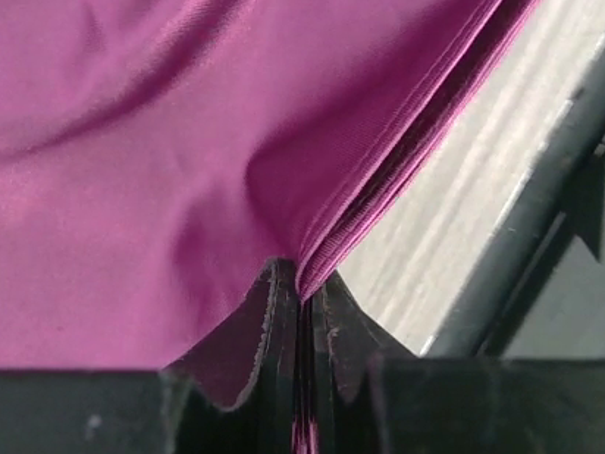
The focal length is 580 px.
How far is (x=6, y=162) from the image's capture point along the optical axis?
176 millimetres

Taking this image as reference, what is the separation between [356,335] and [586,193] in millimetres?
201

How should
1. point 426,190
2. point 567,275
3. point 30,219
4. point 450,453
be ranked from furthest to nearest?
point 567,275 > point 426,190 > point 30,219 > point 450,453

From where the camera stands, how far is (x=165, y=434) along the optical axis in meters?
0.03

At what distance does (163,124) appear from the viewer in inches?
6.99

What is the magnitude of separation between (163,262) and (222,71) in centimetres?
6.6

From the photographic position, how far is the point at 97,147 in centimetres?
17.8

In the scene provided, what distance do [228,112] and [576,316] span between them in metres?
0.20

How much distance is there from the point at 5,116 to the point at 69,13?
0.04m

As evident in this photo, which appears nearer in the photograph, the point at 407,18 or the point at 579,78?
the point at 407,18

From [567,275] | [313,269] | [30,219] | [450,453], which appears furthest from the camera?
[567,275]

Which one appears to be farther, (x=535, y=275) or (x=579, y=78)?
(x=535, y=275)

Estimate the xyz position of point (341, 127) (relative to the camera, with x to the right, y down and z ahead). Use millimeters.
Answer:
(12, -30, 174)

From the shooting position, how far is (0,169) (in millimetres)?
177

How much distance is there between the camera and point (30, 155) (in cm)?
17.5

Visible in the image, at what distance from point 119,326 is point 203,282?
3.4 cm

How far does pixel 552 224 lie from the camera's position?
26.5 centimetres

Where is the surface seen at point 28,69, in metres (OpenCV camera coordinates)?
(-0.079, -0.045, 0.164)

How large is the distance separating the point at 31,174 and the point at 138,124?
37 mm

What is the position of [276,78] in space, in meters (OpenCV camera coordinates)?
(-0.008, -0.045, 0.174)

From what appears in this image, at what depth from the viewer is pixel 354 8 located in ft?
0.56

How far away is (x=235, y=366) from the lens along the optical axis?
0.08 metres

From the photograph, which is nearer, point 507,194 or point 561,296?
point 507,194
